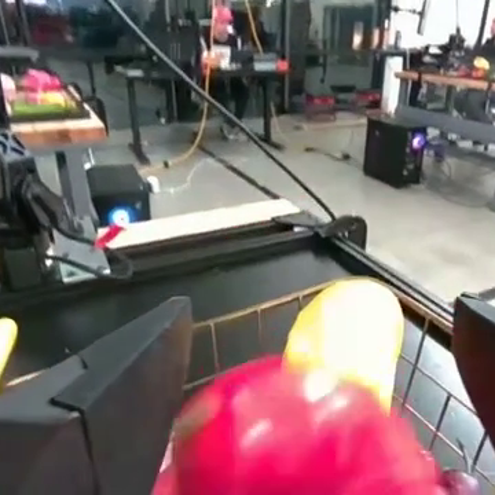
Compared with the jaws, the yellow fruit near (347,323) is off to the right.
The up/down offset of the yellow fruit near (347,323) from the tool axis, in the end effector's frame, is 3 inches down.
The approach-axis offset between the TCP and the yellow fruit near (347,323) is 5 inches.
